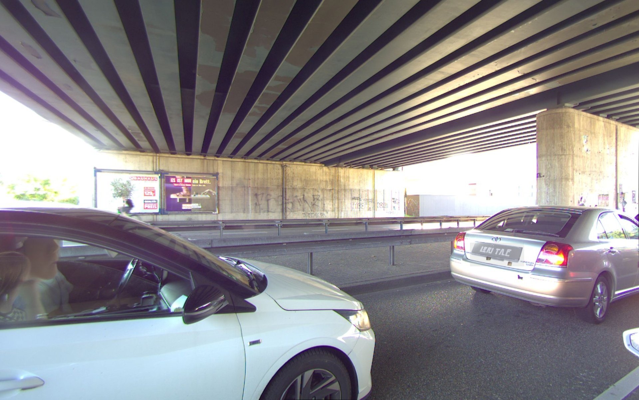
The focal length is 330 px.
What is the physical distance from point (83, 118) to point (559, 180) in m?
20.1

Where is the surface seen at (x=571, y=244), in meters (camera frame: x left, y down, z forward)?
(-3.07, 0.50, 4.03)

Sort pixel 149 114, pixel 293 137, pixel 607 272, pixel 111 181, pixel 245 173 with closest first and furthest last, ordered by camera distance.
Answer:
pixel 607 272, pixel 149 114, pixel 293 137, pixel 111 181, pixel 245 173

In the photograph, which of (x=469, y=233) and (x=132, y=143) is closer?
(x=469, y=233)

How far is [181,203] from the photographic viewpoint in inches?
927

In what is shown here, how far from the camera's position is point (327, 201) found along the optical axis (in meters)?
29.9

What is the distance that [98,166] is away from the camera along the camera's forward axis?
67.3 feet

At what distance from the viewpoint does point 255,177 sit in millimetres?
26402

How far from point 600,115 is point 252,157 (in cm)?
2166

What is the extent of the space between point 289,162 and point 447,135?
13.3 metres

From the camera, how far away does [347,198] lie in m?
31.0

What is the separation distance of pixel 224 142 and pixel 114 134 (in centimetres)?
765

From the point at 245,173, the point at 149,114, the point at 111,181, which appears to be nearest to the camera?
the point at 149,114

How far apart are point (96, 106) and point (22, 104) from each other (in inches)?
102

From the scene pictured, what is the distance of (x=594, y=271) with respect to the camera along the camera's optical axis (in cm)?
457

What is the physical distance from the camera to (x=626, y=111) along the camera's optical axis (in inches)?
546

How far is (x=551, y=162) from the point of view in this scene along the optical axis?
12.2 meters

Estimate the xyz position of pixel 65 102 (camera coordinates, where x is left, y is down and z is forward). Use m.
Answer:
(9.88, -3.69, 12.63)

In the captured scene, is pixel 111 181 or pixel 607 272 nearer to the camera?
pixel 607 272

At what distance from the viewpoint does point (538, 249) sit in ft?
13.3

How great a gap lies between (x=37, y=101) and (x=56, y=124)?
2.85 m

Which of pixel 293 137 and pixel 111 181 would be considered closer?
pixel 293 137

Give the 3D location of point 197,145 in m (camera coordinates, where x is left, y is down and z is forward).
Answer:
(8.42, -3.72, 22.19)
